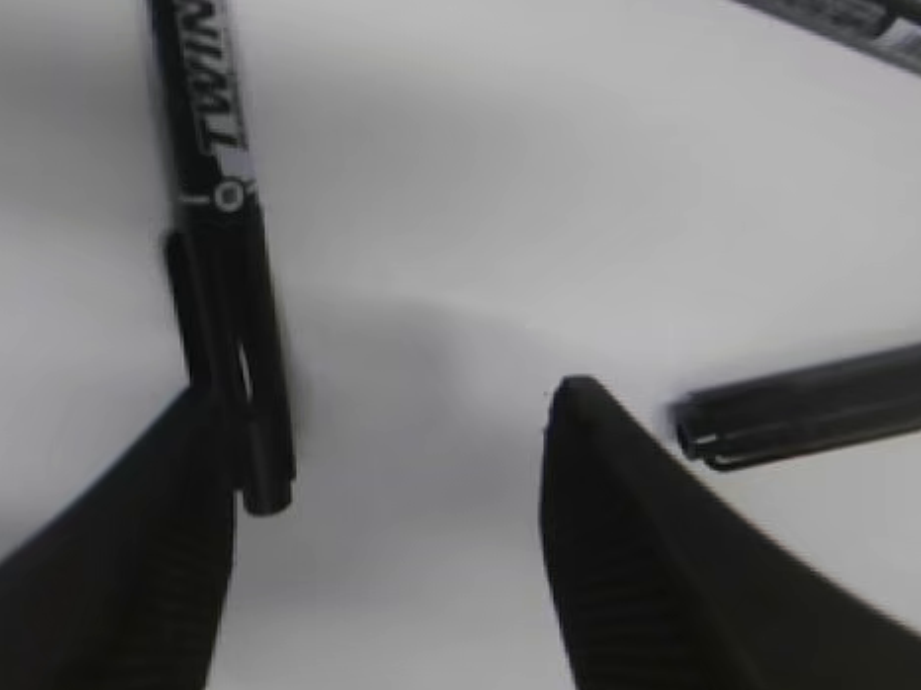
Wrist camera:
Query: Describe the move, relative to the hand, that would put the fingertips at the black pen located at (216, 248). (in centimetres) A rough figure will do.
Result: The displacement from the fingertips to the black pen located at (216, 248) in the end-effector frame is 2 cm left, 2 cm up and 2 cm forward.
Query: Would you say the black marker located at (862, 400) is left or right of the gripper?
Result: For alignment with the black marker located at (862, 400), the direction of travel is right.
